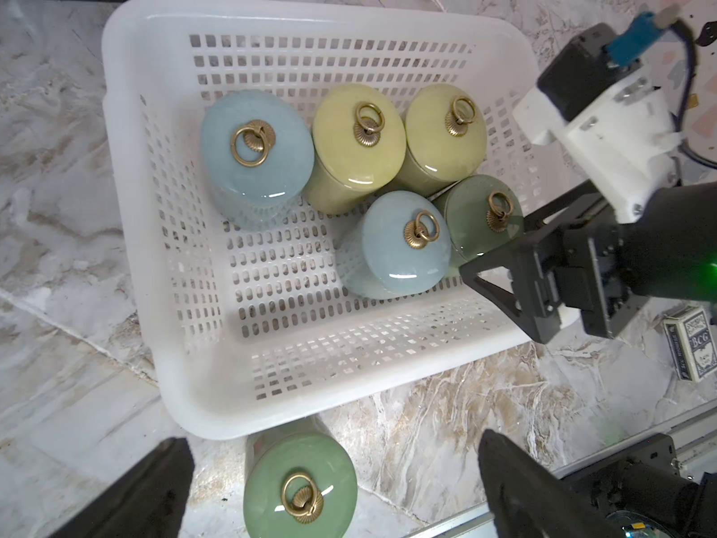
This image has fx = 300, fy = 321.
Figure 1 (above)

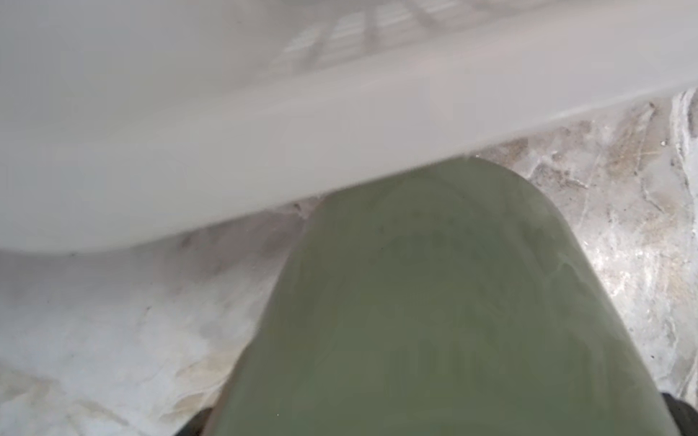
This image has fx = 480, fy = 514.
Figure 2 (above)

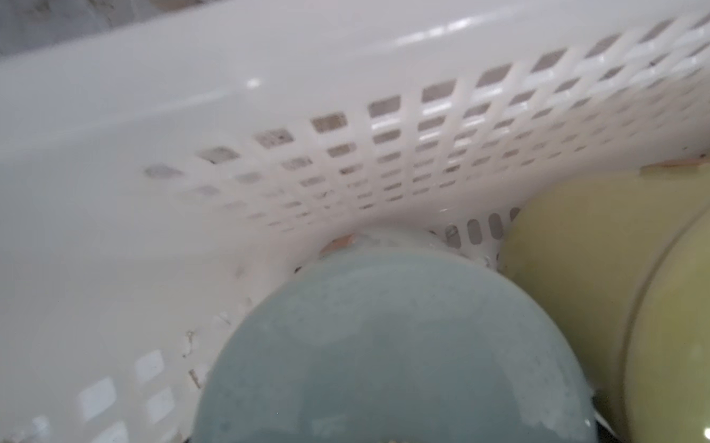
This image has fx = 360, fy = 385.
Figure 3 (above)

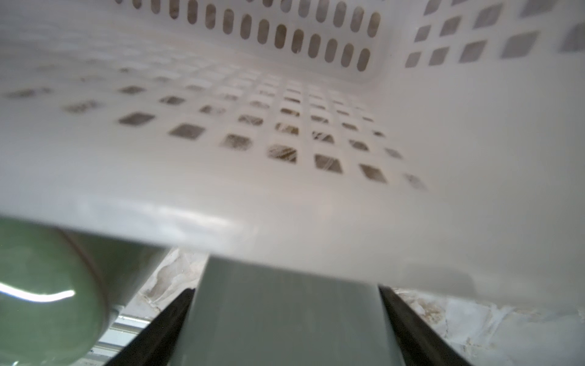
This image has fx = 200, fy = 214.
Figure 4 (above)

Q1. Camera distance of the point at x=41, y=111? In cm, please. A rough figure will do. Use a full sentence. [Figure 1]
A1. The camera sees the point at x=41, y=111 at a depth of 24 cm.

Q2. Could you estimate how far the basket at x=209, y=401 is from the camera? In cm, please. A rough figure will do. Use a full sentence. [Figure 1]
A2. The basket at x=209, y=401 appears at a camera distance of 17 cm.

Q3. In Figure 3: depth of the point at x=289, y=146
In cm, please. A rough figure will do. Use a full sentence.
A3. Measured from the camera, the point at x=289, y=146 is 7 cm away.

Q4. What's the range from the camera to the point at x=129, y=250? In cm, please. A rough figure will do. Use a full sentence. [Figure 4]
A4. The camera is separated from the point at x=129, y=250 by 8 cm.

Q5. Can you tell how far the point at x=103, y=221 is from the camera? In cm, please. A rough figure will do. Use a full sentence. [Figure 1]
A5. The point at x=103, y=221 lies at roughly 25 cm from the camera.

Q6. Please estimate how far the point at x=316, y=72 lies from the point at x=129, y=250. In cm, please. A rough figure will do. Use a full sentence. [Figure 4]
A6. The vector from the point at x=316, y=72 to the point at x=129, y=250 has a length of 12 cm.

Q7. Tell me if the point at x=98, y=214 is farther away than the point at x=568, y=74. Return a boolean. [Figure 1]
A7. true

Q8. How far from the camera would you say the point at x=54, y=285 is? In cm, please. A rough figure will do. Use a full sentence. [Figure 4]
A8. Looking through the camera, the point at x=54, y=285 is about 6 cm away.

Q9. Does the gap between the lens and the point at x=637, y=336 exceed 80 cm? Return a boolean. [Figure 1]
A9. false

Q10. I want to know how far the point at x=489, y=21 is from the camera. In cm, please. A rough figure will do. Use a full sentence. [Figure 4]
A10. The distance between the lens and the point at x=489, y=21 is 7 cm.

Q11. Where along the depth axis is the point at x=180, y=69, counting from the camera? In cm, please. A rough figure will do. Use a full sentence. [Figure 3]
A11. Looking through the camera, the point at x=180, y=69 is about 5 cm away.

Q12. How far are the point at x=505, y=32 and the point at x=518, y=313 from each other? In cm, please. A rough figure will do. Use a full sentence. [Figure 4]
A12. The 3D distance between the point at x=505, y=32 and the point at x=518, y=313 comes to 23 cm.

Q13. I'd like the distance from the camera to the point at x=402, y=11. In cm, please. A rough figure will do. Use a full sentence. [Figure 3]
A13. The camera is separated from the point at x=402, y=11 by 5 cm.

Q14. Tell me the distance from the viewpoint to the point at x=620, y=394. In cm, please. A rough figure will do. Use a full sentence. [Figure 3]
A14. The distance between the lens and the point at x=620, y=394 is 7 cm.

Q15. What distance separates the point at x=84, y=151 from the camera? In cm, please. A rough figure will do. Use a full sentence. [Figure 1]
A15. The point at x=84, y=151 has a depth from the camera of 25 cm.

